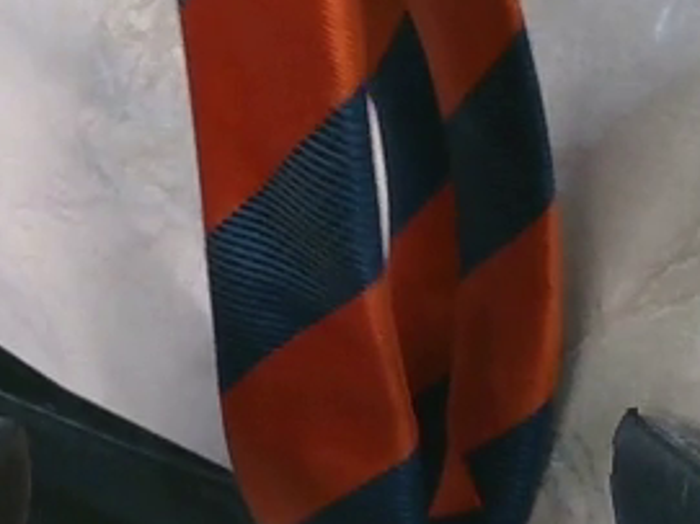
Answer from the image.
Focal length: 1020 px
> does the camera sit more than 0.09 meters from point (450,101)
Yes.
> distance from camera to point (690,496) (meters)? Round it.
0.12 meters.
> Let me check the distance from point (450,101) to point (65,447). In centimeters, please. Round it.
9 centimeters.
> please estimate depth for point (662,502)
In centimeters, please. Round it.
13 centimeters.
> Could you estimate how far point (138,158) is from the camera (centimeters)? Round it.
27 centimeters.
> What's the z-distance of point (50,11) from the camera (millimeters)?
312 millimeters.
